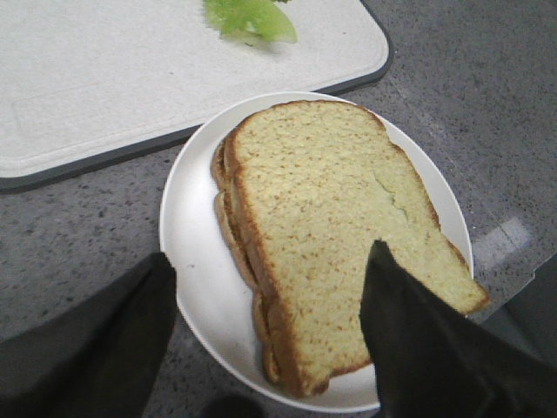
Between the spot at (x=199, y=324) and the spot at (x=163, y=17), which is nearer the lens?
The spot at (x=199, y=324).
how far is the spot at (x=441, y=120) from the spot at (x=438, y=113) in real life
0.7 cm.
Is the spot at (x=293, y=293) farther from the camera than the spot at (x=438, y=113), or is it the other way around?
The spot at (x=438, y=113).
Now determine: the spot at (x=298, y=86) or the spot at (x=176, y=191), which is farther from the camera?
The spot at (x=298, y=86).
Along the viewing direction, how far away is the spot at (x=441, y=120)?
33.4 cm.
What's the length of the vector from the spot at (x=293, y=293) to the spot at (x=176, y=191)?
8.4 cm.
